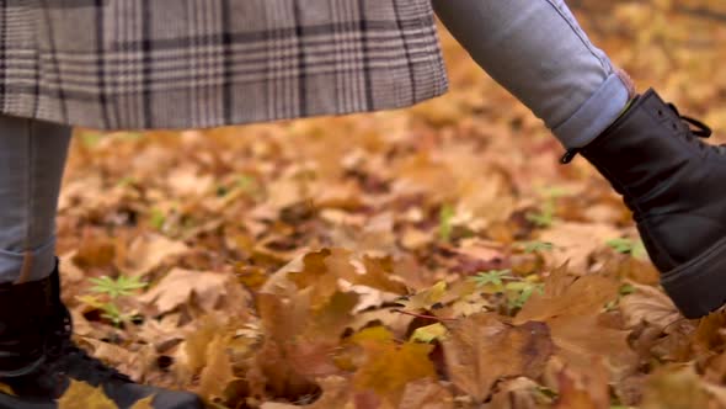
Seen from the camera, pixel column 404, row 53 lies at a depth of 5 ft.
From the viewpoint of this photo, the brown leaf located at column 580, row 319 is 6 ft away.
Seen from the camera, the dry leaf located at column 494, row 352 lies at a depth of 6 ft.
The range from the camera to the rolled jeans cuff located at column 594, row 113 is 6 ft.
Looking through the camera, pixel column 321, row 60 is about 5 ft away.
